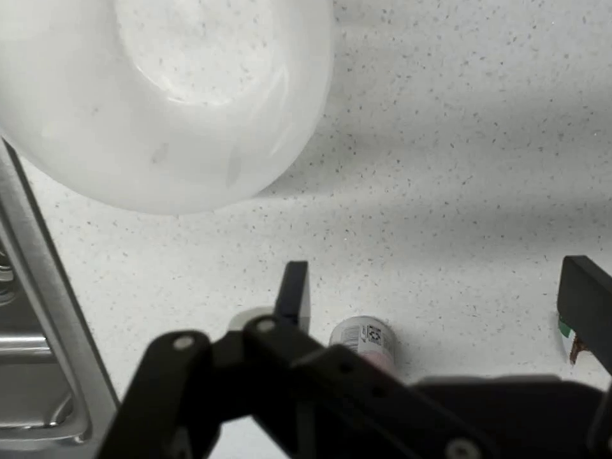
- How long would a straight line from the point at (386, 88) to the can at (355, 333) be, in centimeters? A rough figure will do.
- 19cm
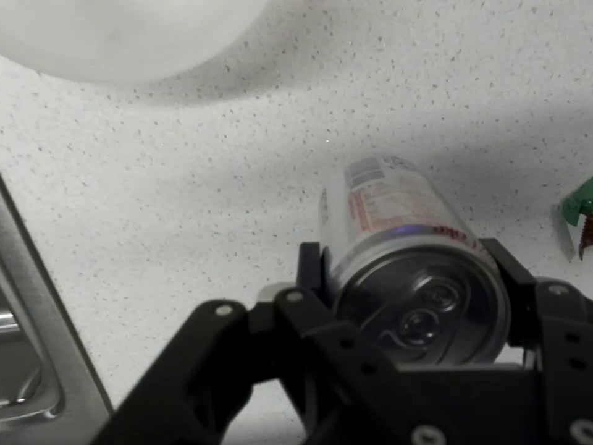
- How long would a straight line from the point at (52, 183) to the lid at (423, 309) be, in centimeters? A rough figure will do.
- 31cm
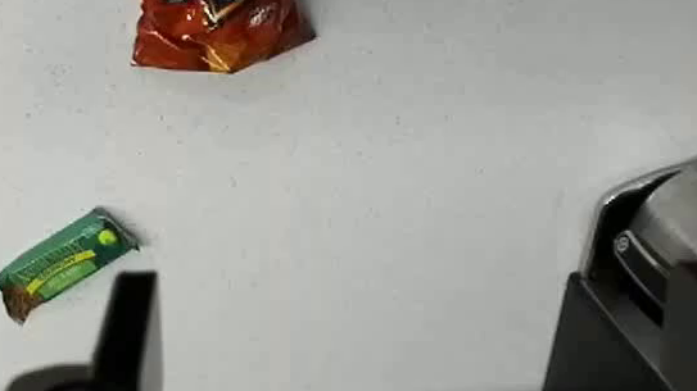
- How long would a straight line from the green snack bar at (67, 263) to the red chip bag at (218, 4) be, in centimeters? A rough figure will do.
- 26cm
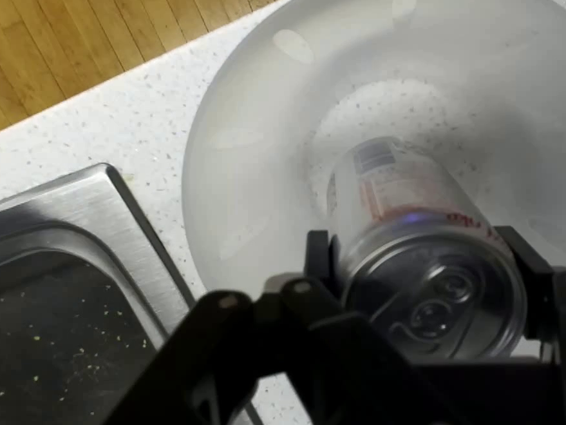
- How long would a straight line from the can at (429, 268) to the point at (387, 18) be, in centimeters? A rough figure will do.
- 13cm
